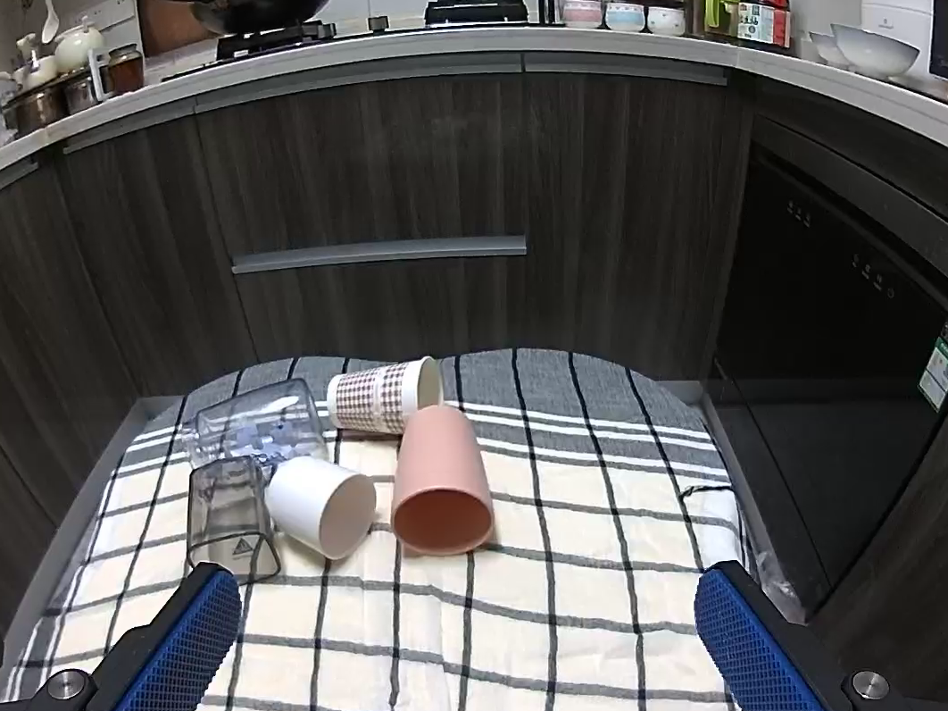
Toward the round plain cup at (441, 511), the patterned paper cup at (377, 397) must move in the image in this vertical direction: down.
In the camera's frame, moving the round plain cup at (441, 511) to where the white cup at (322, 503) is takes 8.2 cm left, 1.2 cm up and 4.5 cm back.
